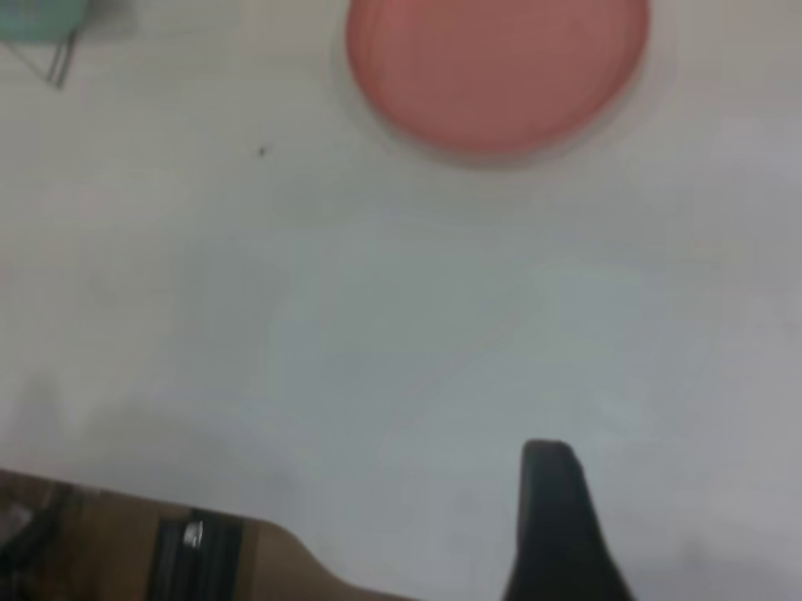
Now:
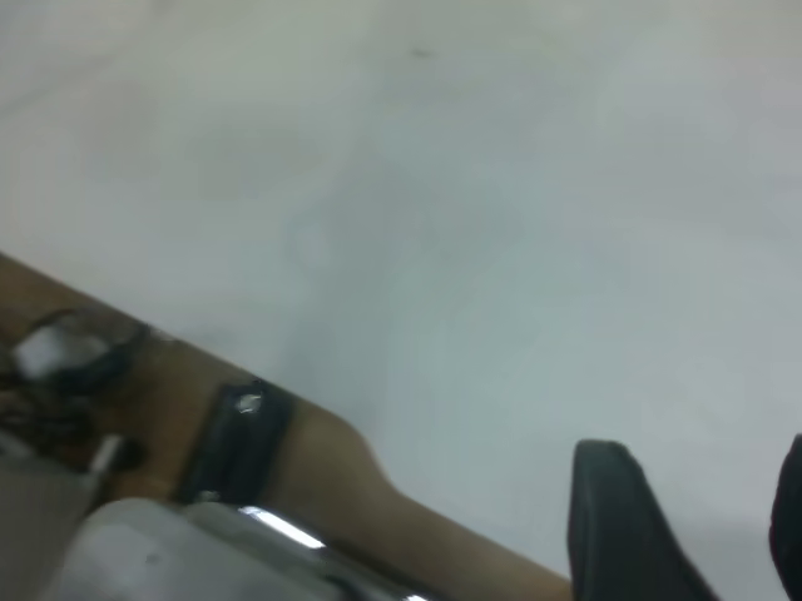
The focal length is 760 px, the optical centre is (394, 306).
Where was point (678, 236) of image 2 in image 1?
[553, 263]
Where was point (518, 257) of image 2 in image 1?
[411, 316]
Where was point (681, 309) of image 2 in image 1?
[572, 331]
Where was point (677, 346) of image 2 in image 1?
[577, 365]
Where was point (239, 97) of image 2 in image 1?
[109, 223]
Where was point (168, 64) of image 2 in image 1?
[31, 207]
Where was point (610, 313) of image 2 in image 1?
[510, 349]
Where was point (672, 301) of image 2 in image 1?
[562, 324]
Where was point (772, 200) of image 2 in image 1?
[628, 212]
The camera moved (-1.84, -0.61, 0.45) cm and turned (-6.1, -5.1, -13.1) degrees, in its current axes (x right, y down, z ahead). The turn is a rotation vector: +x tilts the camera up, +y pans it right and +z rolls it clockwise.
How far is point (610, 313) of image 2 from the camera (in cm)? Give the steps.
Same point in image 1: (510, 349)
Lens distortion: small
Without the rotation = (510, 349) rotated by (6.1, 5.1, 13.1) degrees = (576, 302)
Parallax in x = 576 - 610 = -34 px
Pixels from centre = 576 - 394 = 182 px
Depth = (focal length * move right - pixels from centre * move ahead) / parallax = (760 * (-1.84) - 182 * 0.45) / (-34) = (-1398.4 - 81.9) / (-34) = -1480.3 / (-34) = 43.5 cm
